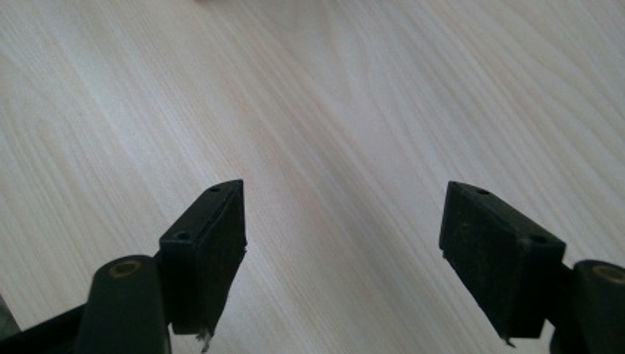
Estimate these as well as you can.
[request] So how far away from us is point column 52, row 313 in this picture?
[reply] around 18.9 centimeters
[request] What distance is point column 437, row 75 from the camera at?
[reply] around 19.7 centimeters
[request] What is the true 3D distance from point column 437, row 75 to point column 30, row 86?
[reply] around 25.1 centimeters
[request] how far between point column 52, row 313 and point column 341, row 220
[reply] around 18.0 centimeters
